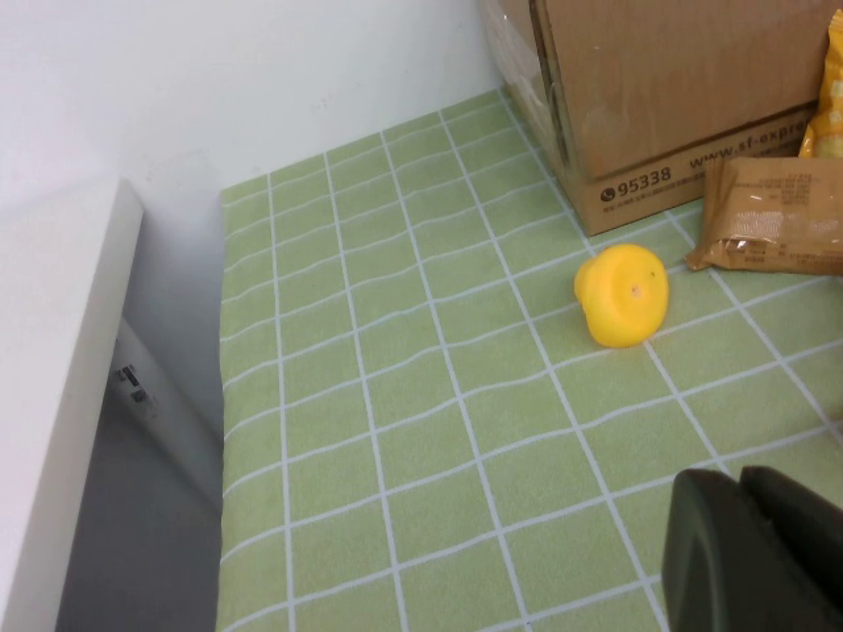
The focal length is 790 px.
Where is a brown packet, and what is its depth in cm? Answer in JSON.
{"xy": [777, 217], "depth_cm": 39.1}
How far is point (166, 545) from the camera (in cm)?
83.9
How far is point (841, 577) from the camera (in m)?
0.084
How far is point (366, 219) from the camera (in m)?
0.554
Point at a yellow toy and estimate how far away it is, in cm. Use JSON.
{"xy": [622, 294], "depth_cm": 38.3}
